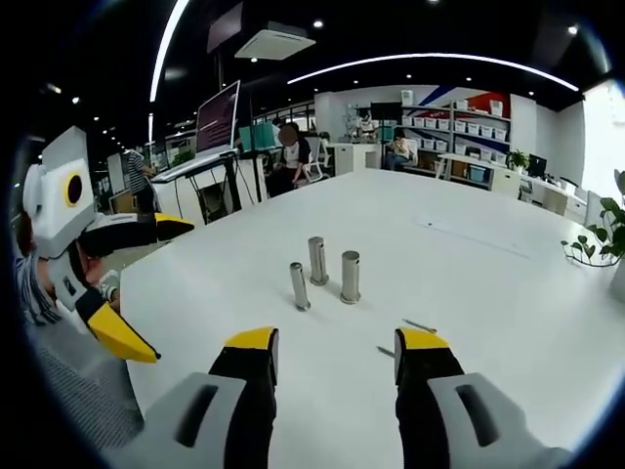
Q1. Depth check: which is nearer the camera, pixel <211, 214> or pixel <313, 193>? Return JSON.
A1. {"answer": "pixel <313, 193>"}

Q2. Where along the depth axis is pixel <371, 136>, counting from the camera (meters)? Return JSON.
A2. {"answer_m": 4.008}

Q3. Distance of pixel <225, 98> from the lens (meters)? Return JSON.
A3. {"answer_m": 0.527}

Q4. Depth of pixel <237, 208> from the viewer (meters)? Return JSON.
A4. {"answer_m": 0.823}

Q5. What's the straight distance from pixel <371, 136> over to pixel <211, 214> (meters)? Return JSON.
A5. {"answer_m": 3.533}

